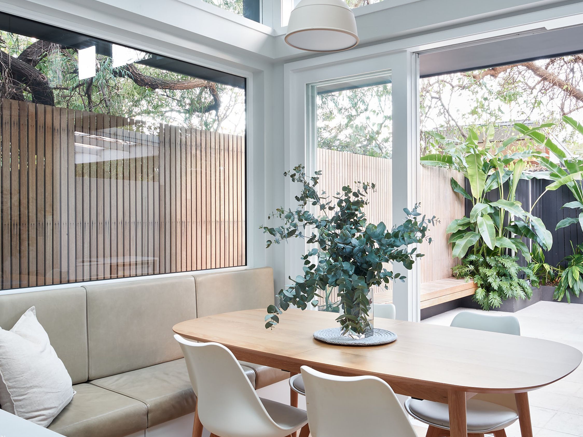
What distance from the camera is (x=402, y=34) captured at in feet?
11.3

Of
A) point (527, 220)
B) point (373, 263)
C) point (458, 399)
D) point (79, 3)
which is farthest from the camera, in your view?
point (527, 220)

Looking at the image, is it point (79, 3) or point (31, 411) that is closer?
point (31, 411)

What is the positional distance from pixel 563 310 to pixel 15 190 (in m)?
6.06

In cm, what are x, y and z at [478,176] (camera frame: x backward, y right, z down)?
(-651, 234, -52)

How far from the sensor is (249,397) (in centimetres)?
202

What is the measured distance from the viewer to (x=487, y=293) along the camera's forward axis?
22.0 ft

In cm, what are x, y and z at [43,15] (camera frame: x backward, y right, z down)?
(-290, -136, -112)

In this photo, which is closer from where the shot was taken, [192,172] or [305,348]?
[305,348]

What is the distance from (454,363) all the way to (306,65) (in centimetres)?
273

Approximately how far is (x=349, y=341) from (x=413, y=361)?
361mm

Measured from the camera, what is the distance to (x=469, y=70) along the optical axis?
14.5 feet

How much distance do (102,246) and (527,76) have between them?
615 cm

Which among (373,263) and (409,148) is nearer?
(373,263)

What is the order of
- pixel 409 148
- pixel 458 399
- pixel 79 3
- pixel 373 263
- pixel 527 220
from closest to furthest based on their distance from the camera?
pixel 458 399, pixel 373 263, pixel 79 3, pixel 409 148, pixel 527 220

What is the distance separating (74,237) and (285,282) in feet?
5.47

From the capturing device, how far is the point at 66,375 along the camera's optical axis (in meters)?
2.40

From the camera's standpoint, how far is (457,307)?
7139mm

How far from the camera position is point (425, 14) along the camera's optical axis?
3.26 metres

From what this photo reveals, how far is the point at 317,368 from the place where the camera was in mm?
1974

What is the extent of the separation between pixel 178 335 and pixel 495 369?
1.29 m

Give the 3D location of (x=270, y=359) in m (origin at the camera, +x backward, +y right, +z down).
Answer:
(-2.13, -0.08, 0.57)

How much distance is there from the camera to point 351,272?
2.09 m
